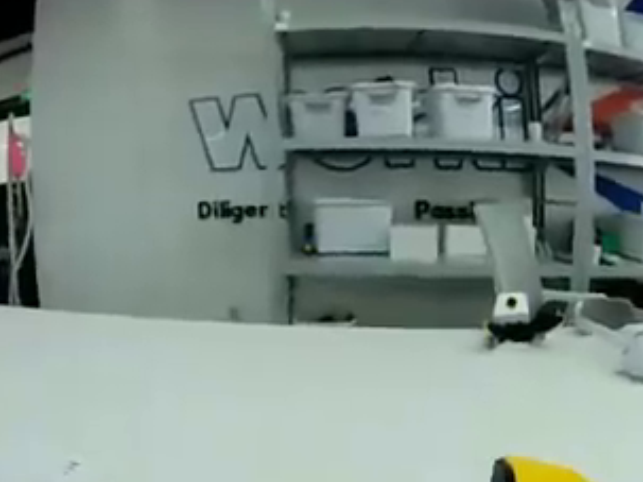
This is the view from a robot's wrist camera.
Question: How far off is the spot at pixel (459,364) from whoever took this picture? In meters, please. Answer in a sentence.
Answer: Looking through the camera, the spot at pixel (459,364) is about 0.755 meters away.

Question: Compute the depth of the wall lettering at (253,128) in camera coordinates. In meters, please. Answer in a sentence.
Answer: From the lens, the wall lettering at (253,128) is about 2.573 meters away.

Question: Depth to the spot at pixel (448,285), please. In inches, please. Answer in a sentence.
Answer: In camera coordinates, the spot at pixel (448,285) has a depth of 101.1 inches.

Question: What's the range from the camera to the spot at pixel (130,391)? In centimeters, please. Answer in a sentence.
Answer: The spot at pixel (130,391) has a depth from the camera of 60.6 centimeters.

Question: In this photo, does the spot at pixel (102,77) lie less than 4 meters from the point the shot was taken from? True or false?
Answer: True

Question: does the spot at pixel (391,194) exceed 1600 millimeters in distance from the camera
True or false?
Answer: True

